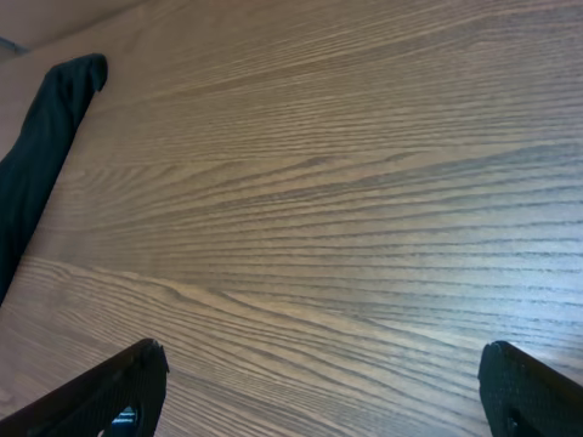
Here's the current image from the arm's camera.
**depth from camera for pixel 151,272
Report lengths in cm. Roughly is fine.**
Around 41 centimetres.

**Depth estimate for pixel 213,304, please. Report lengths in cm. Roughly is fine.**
Around 35 centimetres.

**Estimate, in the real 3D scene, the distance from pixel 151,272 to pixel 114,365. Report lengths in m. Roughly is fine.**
Around 0.35 metres.

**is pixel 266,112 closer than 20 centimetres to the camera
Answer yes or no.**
No.

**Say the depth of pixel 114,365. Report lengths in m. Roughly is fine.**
Around 0.08 metres.

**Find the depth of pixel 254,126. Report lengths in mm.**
Around 377 millimetres.

